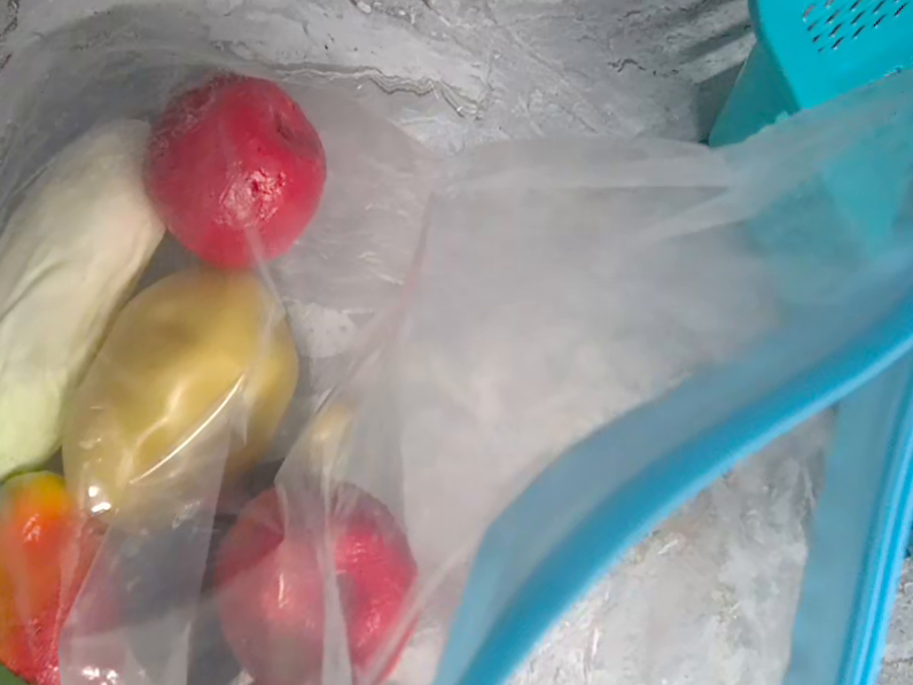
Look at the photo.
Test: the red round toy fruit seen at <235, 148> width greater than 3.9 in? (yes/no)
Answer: No
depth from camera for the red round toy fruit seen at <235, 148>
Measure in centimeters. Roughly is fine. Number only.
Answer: 26
